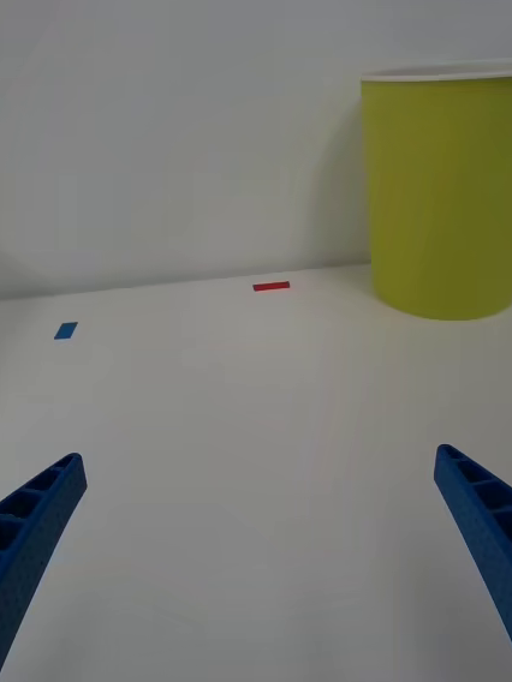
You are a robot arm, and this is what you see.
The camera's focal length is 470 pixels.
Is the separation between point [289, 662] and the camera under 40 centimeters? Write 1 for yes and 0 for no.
1
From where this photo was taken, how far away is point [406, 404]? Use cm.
Roughly 38.4 centimeters.
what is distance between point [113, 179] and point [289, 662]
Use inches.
Roughly 20.7 inches.
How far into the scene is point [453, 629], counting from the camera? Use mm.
Roughly 235 millimeters.
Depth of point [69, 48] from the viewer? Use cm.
Roughly 50.3 centimeters.
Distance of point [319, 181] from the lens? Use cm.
Roughly 58.9 centimeters.
